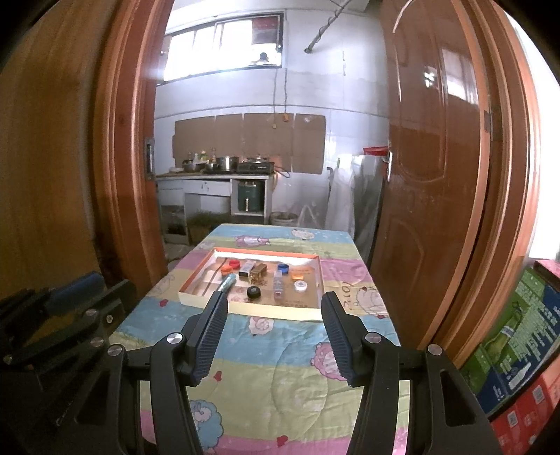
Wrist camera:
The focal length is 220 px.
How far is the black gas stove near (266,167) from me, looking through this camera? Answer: 179.3 centimeters
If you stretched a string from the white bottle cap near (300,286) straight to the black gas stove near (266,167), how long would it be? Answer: 150.8 centimeters
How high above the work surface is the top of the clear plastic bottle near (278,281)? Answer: 2.4 centimeters
